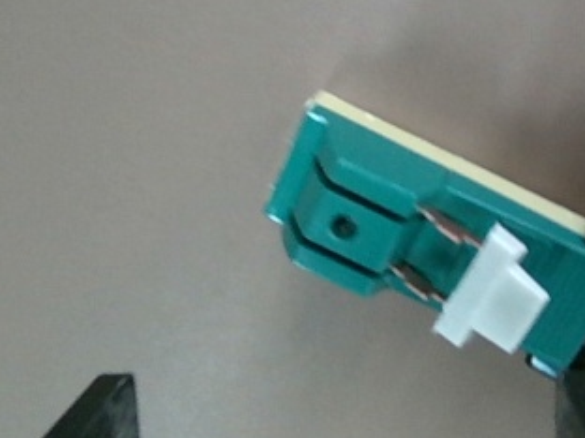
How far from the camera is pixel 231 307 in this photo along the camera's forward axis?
304 millimetres

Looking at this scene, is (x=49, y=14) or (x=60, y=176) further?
(x=60, y=176)

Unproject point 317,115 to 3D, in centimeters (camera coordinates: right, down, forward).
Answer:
(0.9, -3.4, 23.8)

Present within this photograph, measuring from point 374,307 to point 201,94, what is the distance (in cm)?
10.5

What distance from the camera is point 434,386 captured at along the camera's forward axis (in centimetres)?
29.2

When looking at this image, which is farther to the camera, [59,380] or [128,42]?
[59,380]

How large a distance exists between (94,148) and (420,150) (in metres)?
0.129

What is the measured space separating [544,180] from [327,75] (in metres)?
0.086

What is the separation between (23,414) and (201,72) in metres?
0.188

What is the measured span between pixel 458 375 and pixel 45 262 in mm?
175

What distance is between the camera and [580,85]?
0.757 feet

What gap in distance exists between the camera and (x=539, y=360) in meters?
0.247

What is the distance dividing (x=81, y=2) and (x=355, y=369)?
17.6 centimetres

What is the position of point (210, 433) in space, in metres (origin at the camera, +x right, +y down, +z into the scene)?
(-0.034, 0.091, 0.332)

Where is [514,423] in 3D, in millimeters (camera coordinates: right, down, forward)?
(88, 81, 288)

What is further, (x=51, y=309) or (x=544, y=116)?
(x=51, y=309)

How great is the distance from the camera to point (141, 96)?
279 mm

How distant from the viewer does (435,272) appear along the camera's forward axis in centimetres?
23.9

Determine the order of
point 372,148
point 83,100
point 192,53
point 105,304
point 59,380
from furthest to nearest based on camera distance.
point 59,380, point 105,304, point 83,100, point 192,53, point 372,148

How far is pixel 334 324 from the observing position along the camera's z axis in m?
0.294

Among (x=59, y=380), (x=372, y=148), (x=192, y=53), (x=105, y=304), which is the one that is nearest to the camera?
(x=372, y=148)

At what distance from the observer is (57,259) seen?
1.045 feet

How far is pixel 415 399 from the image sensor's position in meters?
0.297
